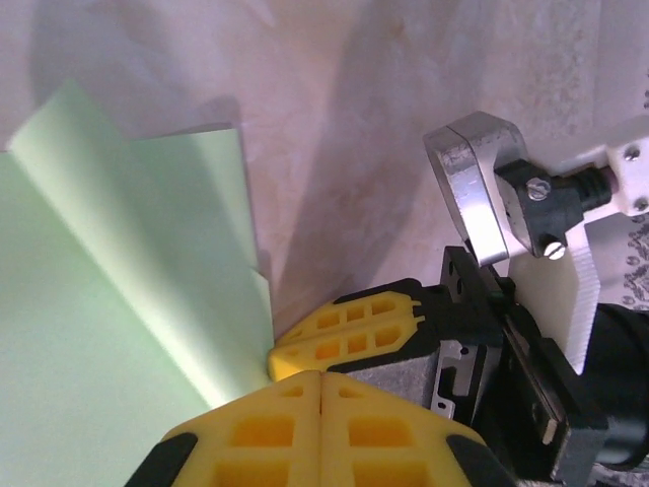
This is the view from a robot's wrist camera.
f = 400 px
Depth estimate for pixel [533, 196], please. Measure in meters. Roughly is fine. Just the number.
0.11
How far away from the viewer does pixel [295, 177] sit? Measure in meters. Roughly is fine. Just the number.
0.17
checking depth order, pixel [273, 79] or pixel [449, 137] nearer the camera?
pixel [449, 137]
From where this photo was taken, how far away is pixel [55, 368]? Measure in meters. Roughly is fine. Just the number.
0.11
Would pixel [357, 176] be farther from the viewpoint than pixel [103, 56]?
Yes
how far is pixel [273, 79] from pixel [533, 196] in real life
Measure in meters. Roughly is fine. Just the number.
0.10
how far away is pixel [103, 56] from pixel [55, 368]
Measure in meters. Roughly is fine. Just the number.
0.09
